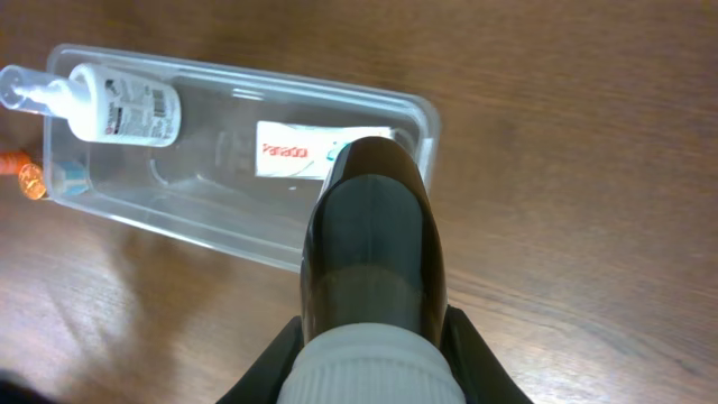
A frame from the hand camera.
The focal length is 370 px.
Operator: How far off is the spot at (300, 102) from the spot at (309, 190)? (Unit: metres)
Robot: 0.085 m.
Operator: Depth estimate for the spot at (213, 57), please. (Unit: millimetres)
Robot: 371 mm.
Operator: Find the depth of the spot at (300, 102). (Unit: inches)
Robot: 13.8 in.
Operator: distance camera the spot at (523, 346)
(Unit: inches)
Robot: 12.7 in.
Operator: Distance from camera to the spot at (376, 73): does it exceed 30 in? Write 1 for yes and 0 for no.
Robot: 0
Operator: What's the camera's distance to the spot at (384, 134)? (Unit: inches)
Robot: 12.2 in.
